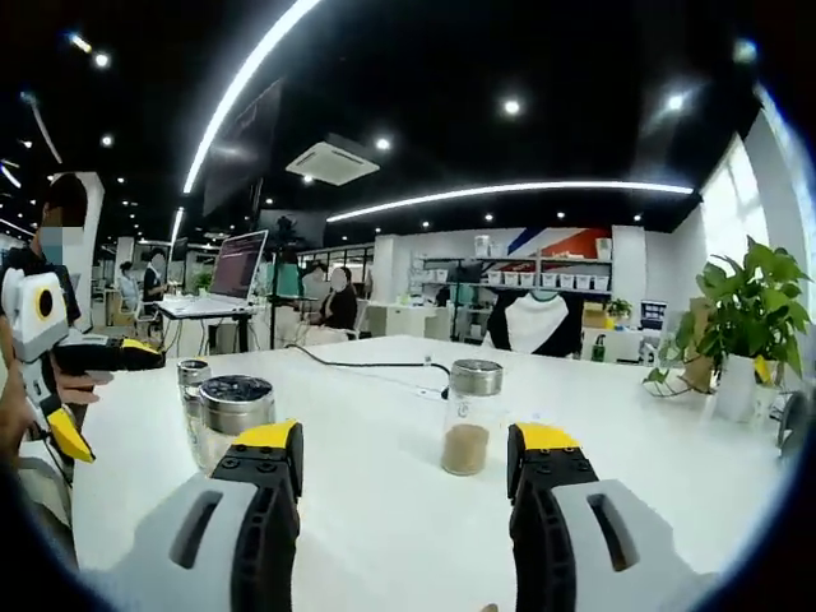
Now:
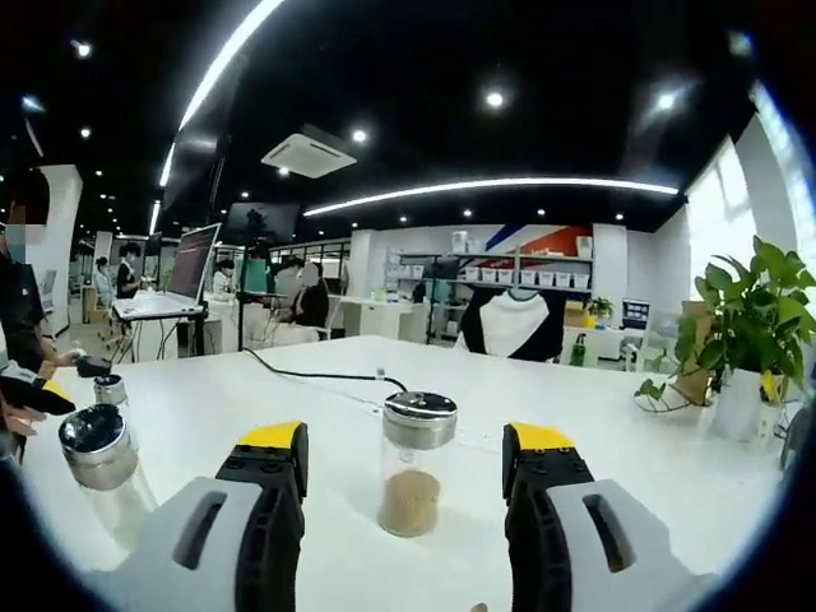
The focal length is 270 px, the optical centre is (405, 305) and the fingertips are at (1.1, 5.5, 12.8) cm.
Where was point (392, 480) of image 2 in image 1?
[452, 431]
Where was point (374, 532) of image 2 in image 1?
[437, 475]
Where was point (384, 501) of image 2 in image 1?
[446, 448]
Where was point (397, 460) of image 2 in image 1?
[455, 417]
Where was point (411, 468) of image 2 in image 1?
[466, 422]
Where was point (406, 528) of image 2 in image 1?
[464, 467]
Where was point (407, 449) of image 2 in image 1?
[463, 404]
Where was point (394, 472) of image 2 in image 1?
[453, 426]
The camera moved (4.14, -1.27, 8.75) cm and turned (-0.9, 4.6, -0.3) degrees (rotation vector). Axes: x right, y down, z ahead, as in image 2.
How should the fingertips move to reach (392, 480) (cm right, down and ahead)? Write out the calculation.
In image 1: (452, 431)
Lens distortion: too large to triangulate
Depth by eye ~ 17.5 cm
Right of the camera ~ -1.0 cm
Down from the camera ~ 13.4 cm
Offset = (right, down, depth) - fingertips = (-1.0, 13.4, 17.5) - (1.1, 5.5, 12.8) = (-2.1, 7.9, 4.7) cm
Between the fingers? no
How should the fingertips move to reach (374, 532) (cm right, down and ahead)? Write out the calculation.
In image 1: (437, 475)
Lens distortion: too large to triangulate
Depth by eye ~ 16.9 cm
Right of the camera ~ -2.6 cm
Down from the camera ~ 19.5 cm
Offset = (right, down, depth) - fingertips = (-2.6, 19.5, 16.9) - (1.1, 5.5, 12.8) = (-3.7, 14.0, 4.1) cm
Between the fingers? no
